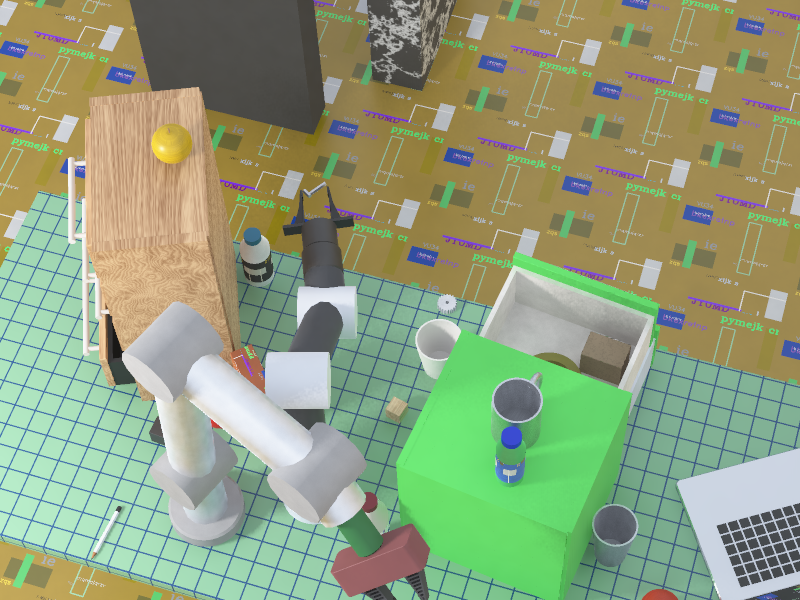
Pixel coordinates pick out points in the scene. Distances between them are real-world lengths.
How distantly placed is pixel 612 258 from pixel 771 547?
3.898ft

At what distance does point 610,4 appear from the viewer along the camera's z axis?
170.33 inches

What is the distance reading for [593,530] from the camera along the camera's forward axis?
9.204 feet

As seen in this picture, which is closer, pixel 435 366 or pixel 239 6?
pixel 435 366

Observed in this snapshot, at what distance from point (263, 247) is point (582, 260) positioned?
107.5cm

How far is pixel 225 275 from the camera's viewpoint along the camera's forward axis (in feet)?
9.58

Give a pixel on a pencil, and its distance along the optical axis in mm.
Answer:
[106,531], 2945 mm

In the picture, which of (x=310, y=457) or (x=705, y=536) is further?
(x=705, y=536)

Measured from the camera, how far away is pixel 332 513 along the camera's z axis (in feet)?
8.06

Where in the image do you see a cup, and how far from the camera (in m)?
(436, 344), 3.085 m

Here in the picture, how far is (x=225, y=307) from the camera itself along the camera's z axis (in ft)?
9.35

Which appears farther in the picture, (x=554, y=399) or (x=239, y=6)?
(x=239, y=6)

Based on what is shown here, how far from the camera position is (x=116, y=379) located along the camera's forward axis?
305.4 centimetres

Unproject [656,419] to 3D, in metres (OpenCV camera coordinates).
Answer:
(0.436, 0.203, 3.026)

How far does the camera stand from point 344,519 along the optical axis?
2462mm

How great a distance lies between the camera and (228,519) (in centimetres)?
291.9

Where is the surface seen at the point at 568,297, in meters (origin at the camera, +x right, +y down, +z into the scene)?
(0.273, -0.004, 2.885)

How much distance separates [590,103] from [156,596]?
5.025ft

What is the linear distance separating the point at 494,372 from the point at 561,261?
1.25 m
